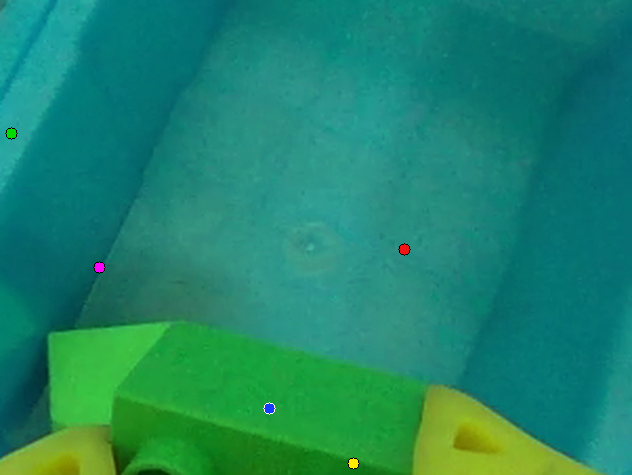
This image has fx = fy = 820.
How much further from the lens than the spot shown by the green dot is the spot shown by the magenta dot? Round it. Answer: roughly 10 cm
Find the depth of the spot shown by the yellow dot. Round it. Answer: roughly 8 cm
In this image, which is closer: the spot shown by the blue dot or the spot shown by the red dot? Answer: the spot shown by the blue dot
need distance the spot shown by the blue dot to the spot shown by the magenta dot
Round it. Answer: roughly 20 cm
